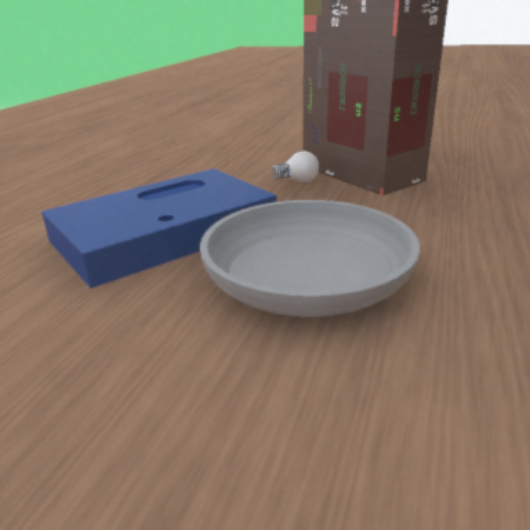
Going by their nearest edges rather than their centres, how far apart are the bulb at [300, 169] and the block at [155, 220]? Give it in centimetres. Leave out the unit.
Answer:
4.2
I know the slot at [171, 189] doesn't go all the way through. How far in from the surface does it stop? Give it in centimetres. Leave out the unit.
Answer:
0.4
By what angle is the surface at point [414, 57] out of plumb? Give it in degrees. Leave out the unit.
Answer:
0
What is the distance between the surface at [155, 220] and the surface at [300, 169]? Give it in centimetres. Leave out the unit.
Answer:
14.3
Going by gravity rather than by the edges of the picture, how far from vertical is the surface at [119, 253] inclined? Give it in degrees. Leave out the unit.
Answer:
0
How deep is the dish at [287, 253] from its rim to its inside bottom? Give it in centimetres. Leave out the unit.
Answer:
1.8
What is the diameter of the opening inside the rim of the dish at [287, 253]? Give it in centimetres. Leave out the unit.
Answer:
10.6
